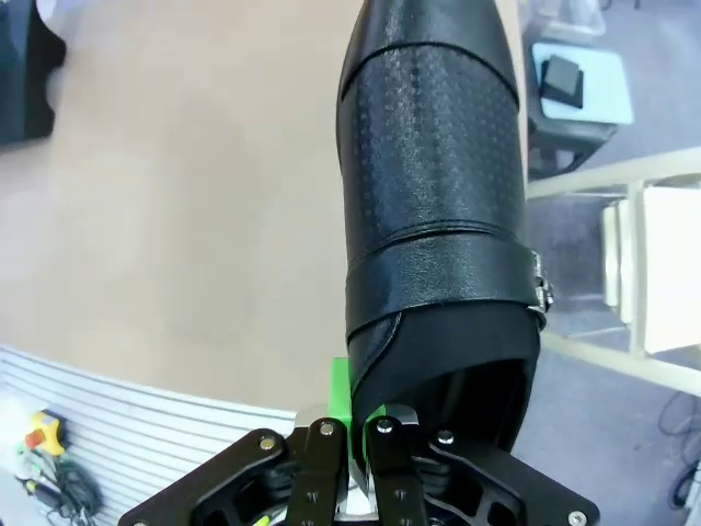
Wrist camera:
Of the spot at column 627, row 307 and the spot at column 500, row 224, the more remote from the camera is the spot at column 627, row 307.
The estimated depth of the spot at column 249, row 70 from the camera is 42.1 cm.
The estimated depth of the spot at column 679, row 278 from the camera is 56.9 cm.
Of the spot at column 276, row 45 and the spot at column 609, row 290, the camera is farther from the spot at column 609, row 290.
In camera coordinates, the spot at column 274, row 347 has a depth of 44.4 cm.
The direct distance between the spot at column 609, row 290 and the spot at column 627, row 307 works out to 25.3 cm.
